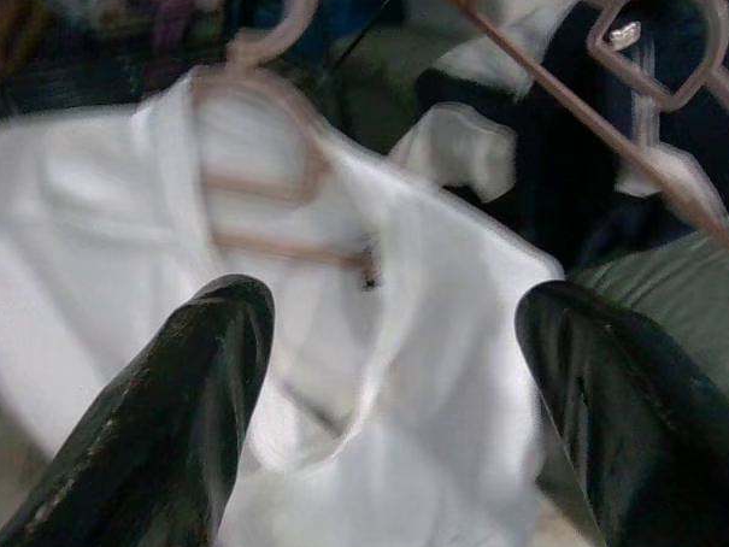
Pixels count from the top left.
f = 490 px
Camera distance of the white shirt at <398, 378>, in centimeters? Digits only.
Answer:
33.8
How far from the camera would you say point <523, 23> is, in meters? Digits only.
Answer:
0.462
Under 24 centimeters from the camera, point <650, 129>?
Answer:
No
